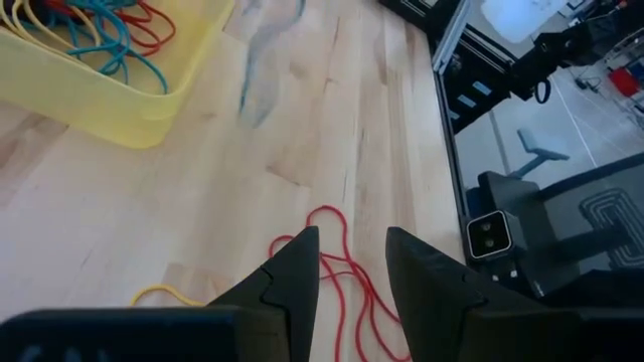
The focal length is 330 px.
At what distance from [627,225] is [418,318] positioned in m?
1.474

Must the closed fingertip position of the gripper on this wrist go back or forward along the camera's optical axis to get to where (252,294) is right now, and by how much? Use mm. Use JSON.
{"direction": "back", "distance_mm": 47}

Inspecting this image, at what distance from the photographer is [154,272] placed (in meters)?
0.194

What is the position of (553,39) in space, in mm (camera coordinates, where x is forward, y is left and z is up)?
(607, -431, 272)

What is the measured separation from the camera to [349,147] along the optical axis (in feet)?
1.105

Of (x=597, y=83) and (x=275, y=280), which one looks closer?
(x=275, y=280)

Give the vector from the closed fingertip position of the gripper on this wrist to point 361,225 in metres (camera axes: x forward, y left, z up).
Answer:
(0.184, -0.023, -0.018)

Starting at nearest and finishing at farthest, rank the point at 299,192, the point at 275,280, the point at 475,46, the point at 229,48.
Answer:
1. the point at 275,280
2. the point at 299,192
3. the point at 229,48
4. the point at 475,46

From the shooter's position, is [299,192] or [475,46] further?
[475,46]

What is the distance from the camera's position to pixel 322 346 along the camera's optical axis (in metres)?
0.223

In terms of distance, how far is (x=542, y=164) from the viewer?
1.262 meters

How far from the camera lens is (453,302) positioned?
62 mm

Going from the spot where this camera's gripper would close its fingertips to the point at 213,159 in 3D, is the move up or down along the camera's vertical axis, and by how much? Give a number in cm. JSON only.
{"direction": "up", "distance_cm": 3.8}

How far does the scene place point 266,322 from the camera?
0.044m

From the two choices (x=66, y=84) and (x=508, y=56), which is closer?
(x=66, y=84)

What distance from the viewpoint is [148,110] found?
0.188 meters

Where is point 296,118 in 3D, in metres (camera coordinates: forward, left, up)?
(0.318, 0.028, 0.064)

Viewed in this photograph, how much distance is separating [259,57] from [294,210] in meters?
0.171

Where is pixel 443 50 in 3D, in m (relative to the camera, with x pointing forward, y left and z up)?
(0.540, -0.197, 0.222)

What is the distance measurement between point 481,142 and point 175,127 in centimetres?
247.1

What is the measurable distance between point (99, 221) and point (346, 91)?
28.1 cm

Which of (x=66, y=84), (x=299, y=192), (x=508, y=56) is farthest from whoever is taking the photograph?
(x=508, y=56)

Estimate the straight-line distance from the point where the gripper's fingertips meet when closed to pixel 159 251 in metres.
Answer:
0.146

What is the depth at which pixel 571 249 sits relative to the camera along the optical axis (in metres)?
1.252

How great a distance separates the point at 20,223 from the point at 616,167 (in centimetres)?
157.6

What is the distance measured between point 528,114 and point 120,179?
11.895 feet

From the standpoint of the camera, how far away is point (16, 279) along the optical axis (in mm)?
162
